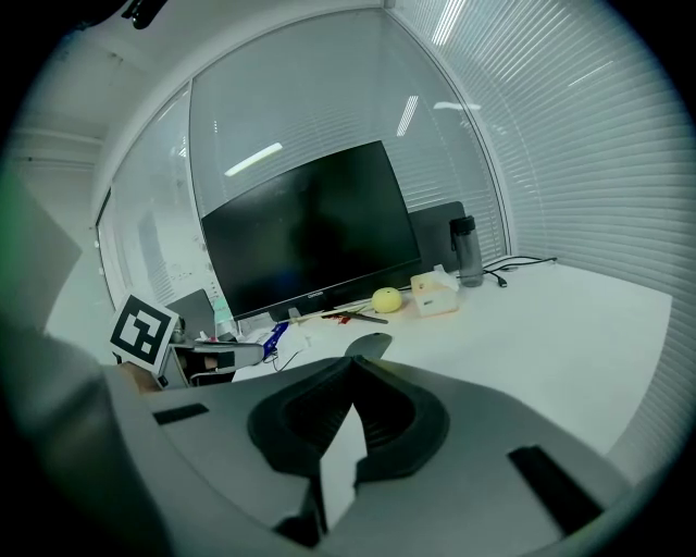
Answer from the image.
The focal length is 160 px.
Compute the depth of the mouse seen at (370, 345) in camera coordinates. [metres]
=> Close to 0.319 metres.
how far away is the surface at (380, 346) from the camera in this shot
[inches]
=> 12.3 inches.
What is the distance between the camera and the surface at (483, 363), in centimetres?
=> About 18.6 centimetres from the camera.
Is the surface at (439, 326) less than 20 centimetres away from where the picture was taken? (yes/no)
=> no
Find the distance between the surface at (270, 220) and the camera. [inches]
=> Close to 16.4 inches.
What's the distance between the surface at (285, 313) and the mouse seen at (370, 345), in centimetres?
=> roughly 39.8 centimetres
